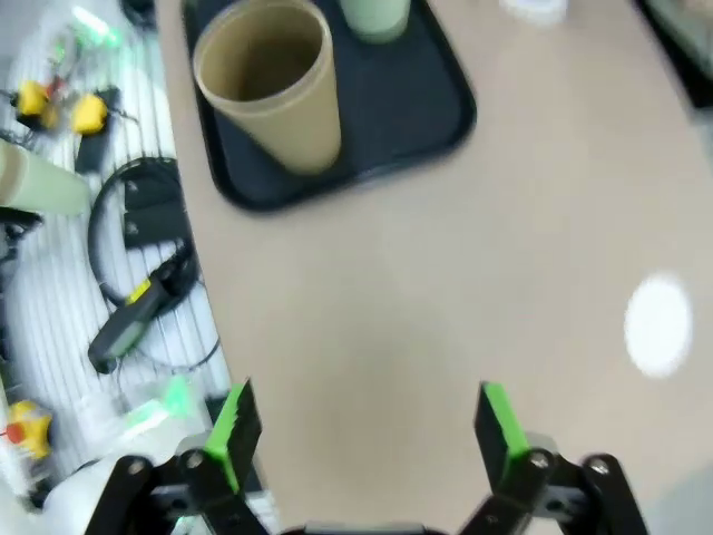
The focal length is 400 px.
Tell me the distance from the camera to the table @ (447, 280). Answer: Approximately 36 centimetres.
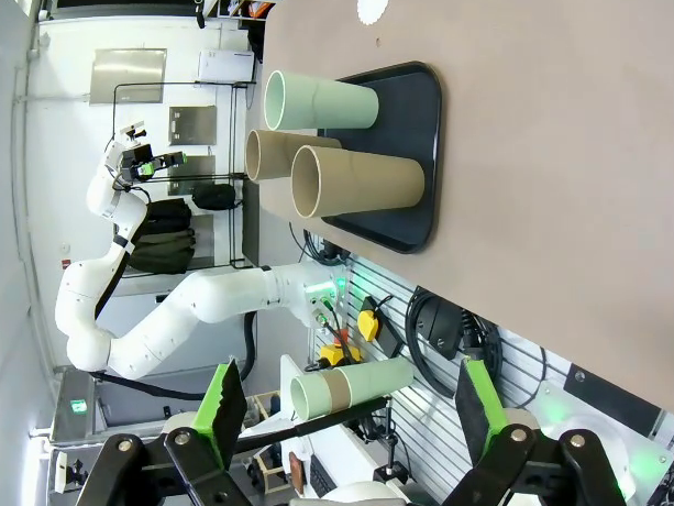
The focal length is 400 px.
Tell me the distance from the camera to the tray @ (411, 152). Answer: Approximately 52 centimetres.
